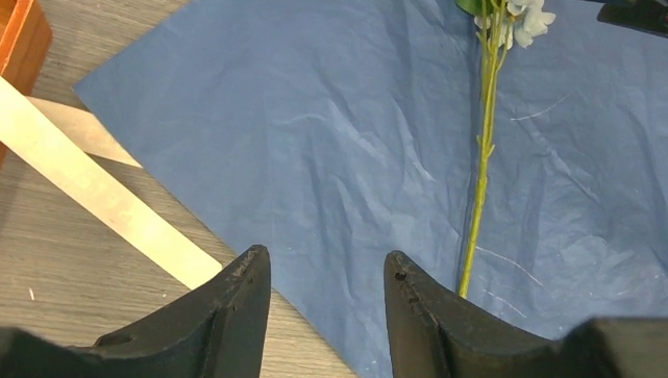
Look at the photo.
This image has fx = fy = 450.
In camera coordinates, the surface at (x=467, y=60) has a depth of 16.0 in.
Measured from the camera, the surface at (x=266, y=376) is 12.1 in away.
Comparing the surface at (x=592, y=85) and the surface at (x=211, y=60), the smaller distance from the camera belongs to the surface at (x=211, y=60).
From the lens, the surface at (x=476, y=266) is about 14.9 in away.
